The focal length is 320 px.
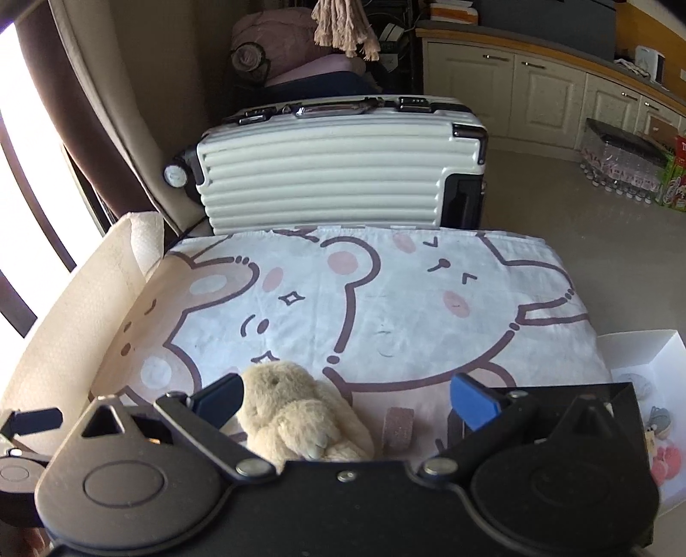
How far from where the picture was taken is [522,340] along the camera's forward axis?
0.897 feet

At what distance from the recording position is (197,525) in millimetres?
42

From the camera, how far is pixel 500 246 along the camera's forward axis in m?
0.346

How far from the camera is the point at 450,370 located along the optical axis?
0.278 metres

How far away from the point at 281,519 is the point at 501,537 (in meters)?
0.039

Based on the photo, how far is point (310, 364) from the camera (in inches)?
11.86

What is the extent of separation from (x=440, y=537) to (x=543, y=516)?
20 mm

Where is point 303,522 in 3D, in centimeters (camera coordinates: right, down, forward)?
(-0.7, 3.9, 4.5)

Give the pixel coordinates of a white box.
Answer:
(643, 347)

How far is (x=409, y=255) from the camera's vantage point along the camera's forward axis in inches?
14.56

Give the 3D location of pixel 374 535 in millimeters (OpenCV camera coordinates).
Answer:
(6, 39, 43)

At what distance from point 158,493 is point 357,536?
0.039m

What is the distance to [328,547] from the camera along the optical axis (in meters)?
0.040

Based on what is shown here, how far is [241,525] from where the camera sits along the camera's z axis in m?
0.044
